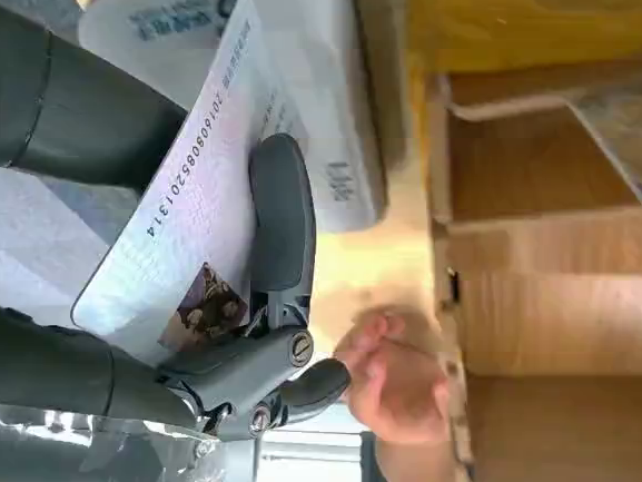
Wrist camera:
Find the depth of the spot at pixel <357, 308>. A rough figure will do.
Close to 0.36 meters.
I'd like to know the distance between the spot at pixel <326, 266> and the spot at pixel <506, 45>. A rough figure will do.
Estimated: 0.21 meters.
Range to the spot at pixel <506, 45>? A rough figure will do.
Roughly 0.11 meters.
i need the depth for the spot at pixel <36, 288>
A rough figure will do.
Depth: 2.17 meters.
